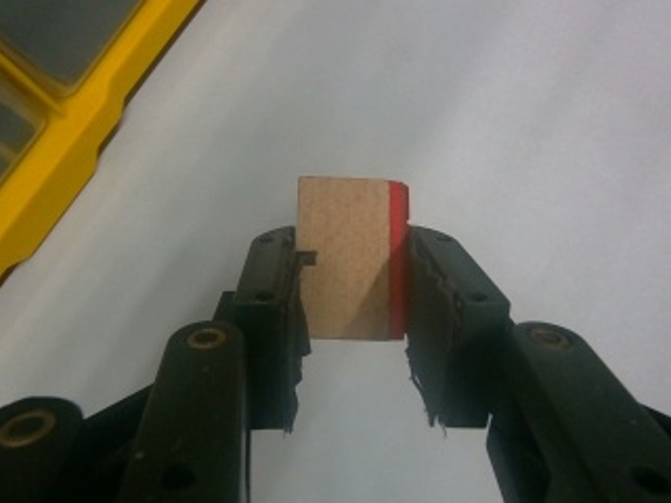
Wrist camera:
Taking depth into account, what's the distance between the spot at pixel column 19, row 342 and the small wooden block at column 347, row 256?
approximately 175 mm
Of the spot at pixel column 19, row 342 and the small wooden block at column 347, row 256, is the latter farther from the camera? Write 1 for yes and 0 for no.
0
Camera distance of the spot at pixel column 544, row 200?
approximately 198 mm
